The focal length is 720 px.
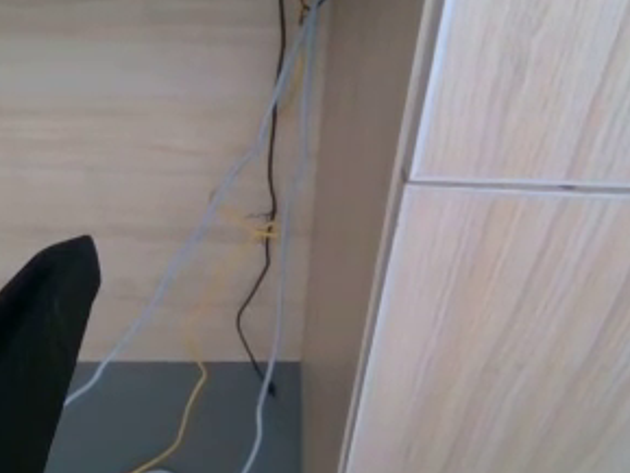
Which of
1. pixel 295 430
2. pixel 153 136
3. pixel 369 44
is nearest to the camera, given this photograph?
pixel 369 44

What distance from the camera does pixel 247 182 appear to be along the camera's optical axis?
1034 millimetres

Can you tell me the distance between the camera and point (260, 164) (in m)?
1.01

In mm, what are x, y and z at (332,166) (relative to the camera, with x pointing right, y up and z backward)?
(17, 69, -749)

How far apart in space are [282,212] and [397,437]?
1.775ft

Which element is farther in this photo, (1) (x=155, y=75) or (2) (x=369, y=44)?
(1) (x=155, y=75)

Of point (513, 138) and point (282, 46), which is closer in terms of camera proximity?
point (513, 138)

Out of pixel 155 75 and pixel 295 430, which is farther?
pixel 295 430

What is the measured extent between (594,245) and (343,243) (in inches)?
9.28

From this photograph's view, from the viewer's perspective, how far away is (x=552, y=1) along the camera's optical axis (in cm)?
32.4

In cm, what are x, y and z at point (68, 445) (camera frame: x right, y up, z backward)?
(-40.7, -34.7, -118.1)

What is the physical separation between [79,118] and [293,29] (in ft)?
1.01

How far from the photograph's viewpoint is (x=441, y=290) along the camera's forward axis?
45.3cm

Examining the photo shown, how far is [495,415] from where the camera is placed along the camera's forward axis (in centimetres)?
55.8

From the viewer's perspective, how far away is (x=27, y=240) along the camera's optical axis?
1105 mm

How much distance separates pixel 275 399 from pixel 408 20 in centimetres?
97.5

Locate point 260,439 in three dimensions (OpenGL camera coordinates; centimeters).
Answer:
(-9.2, -34.1, -119.9)

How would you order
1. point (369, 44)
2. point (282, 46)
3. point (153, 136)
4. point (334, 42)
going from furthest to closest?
point (153, 136), point (282, 46), point (334, 42), point (369, 44)

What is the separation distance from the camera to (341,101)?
2.212 ft

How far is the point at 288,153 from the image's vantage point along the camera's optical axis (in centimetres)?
99.7

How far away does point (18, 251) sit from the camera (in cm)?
111.9

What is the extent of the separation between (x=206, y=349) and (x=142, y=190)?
0.36 m

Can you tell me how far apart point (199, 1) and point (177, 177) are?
0.856 feet
